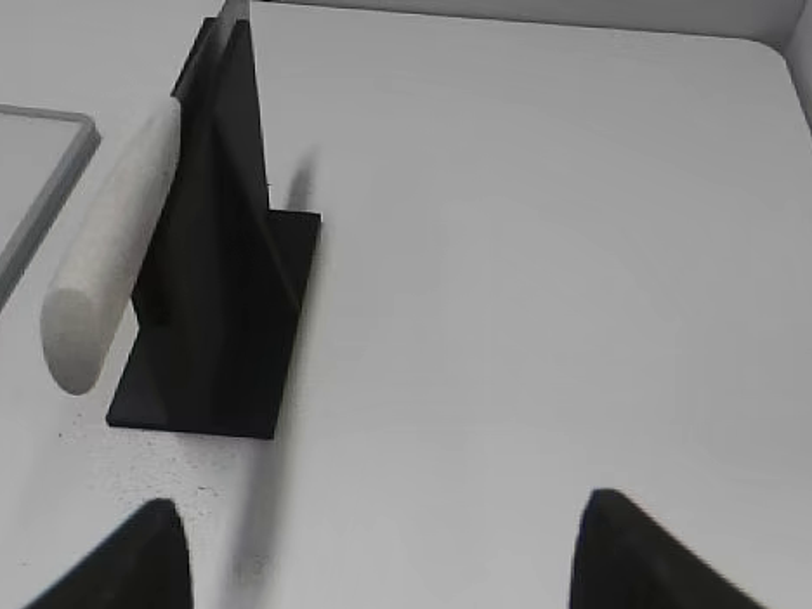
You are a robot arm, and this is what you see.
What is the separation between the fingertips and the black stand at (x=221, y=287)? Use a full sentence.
From the fingertips, the distance to the black stand at (x=221, y=287) comes to 28.7 centimetres.

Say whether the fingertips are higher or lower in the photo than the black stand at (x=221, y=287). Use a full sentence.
In the photo, the fingertips appear lower than the black stand at (x=221, y=287).

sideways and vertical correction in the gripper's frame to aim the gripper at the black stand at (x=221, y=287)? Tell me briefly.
Move 7.1 centimetres left and 4.7 centimetres down.

